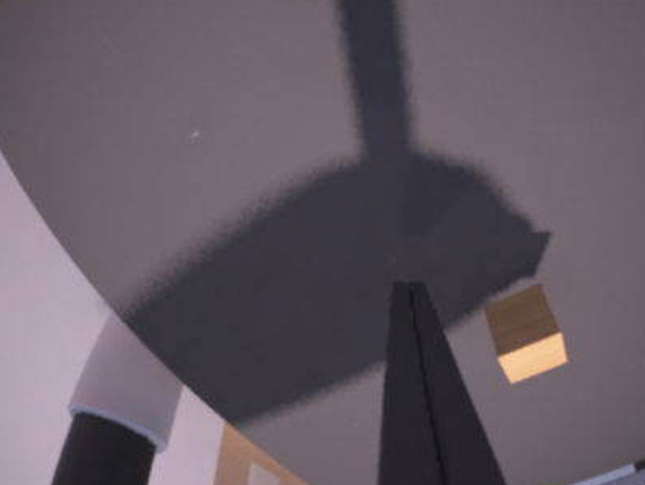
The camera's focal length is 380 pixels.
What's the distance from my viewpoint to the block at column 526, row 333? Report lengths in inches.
5 inches
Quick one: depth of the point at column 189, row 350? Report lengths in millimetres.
190 millimetres
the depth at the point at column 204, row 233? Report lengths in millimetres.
137 millimetres
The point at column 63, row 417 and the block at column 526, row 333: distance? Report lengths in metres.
0.54 metres
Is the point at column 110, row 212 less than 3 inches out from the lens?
No
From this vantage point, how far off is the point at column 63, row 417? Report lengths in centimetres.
39 centimetres
